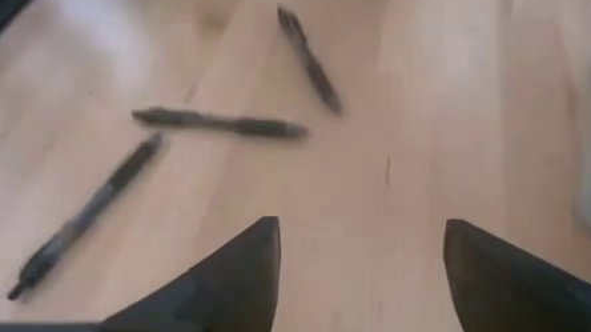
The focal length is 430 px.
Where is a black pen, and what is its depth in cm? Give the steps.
Pixel: (45, 258)
Endpoints: (9, 298), (159, 134)
Apparent size = √((159 - 9)² + (298 - 134)²) = 222 px
Real size ≈ 13.9 cm
Depth = focal length · real size / apparent size = 430 · 13.9 / 222 = 26.9 cm
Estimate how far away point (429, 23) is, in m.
0.371
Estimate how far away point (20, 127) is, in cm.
34.4
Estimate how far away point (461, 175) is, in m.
0.281
